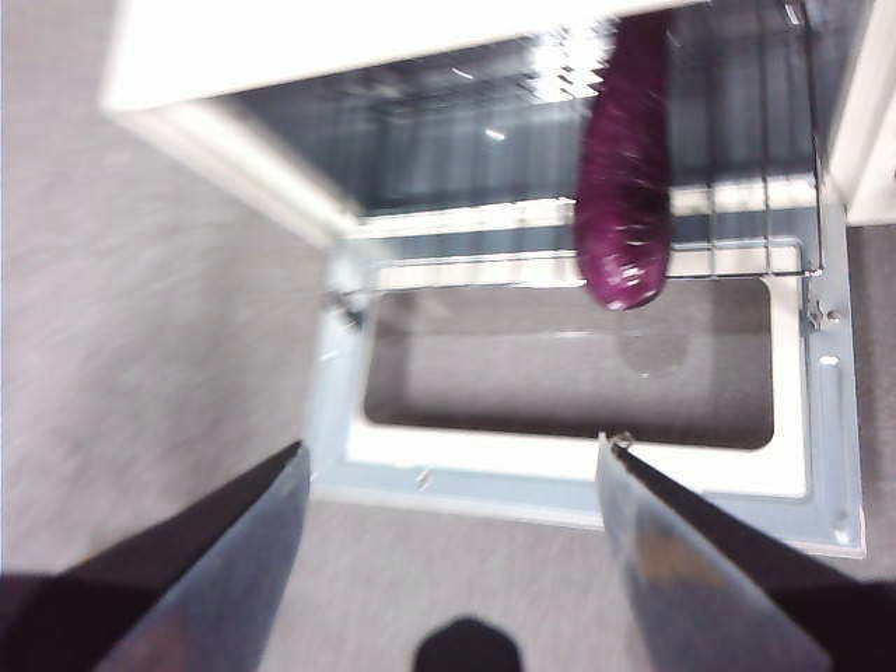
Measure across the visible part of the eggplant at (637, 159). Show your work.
True size ≈ 3.7 cm
Endpoints: (580, 159), (670, 160)
Apparent size = √((670 − 580)² + (160 − 159)²) = 90 px
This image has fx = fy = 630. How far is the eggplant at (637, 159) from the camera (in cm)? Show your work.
Depth = focal length × true size ÷ apparent size = 630 × 3.7 ÷ 90 = 25.9 cm
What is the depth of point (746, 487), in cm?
28.7
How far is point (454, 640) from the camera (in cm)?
35.8
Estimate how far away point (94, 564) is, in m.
0.08
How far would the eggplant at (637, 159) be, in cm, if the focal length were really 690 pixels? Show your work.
Depth = focal length × true size ÷ apparent size = 690 × 3.7 ÷ 90 = 28.4 cm
